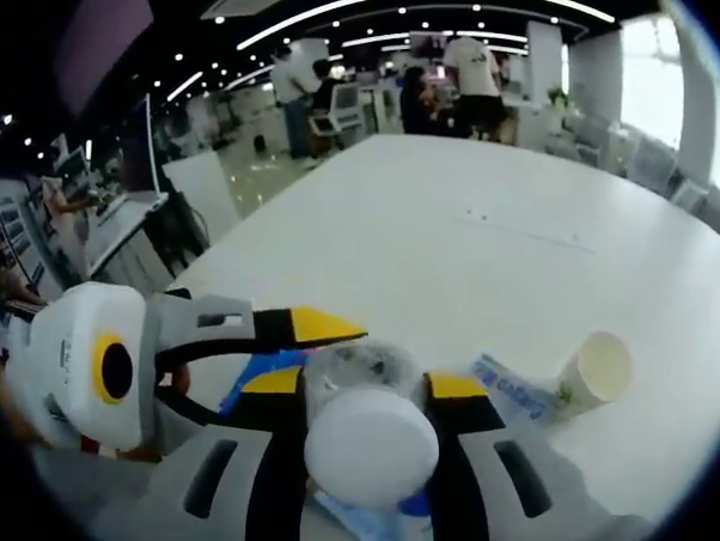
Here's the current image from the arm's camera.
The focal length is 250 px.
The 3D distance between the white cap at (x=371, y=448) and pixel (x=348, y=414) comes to 1.2 cm.
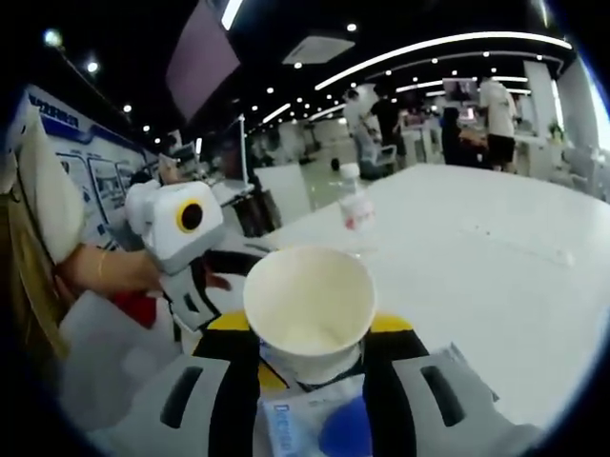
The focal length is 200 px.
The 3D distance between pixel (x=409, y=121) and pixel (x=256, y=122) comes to 345.6 cm.
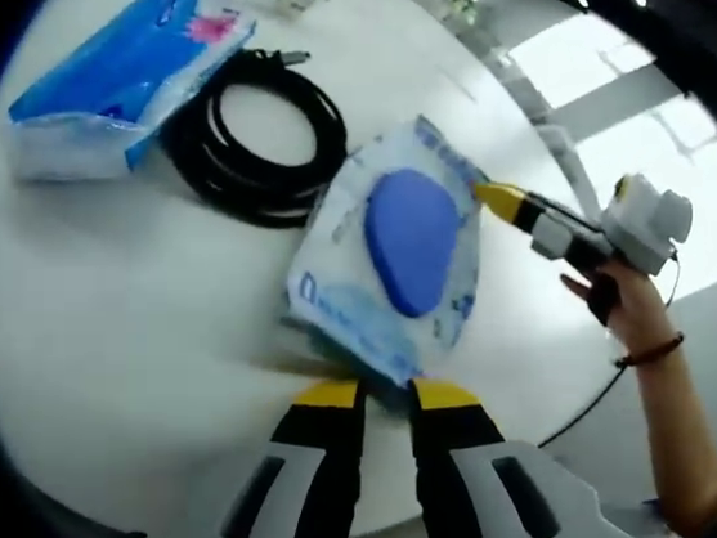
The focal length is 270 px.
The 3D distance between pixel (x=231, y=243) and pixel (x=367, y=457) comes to 11.7 cm.
